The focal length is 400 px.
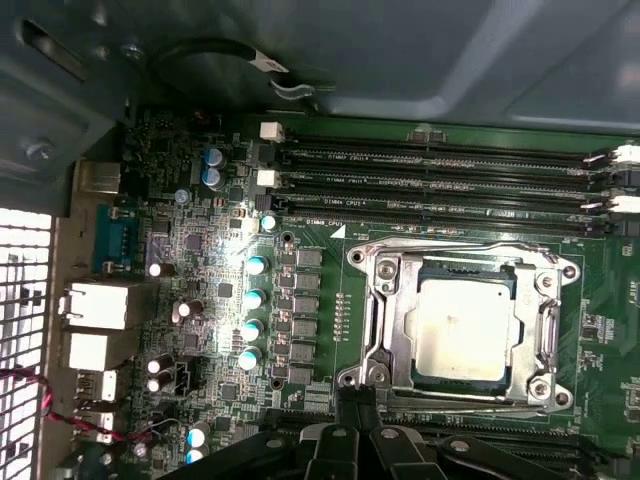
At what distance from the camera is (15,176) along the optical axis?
4.89 inches

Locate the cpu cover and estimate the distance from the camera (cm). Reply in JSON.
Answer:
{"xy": [389, 320], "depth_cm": 17.2}

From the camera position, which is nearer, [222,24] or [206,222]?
[222,24]

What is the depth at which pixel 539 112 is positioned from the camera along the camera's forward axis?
163mm

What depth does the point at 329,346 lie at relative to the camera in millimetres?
178

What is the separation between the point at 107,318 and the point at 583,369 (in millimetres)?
202

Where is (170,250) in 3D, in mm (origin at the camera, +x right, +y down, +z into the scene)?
(-68, 1, 183)

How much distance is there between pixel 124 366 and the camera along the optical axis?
17.3 cm

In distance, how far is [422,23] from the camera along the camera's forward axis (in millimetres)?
116

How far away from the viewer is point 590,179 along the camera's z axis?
17.1 centimetres

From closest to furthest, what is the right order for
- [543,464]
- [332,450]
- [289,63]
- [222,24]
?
[332,450] → [222,24] → [289,63] → [543,464]

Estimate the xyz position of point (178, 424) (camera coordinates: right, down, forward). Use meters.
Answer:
(-0.064, 0.081, 0.180)

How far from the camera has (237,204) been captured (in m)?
0.182

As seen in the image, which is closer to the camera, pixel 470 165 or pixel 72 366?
pixel 72 366

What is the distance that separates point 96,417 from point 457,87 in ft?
0.654

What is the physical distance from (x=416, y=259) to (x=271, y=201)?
67mm

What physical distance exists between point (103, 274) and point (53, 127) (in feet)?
0.252

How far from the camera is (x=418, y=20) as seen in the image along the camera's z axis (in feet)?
0.376
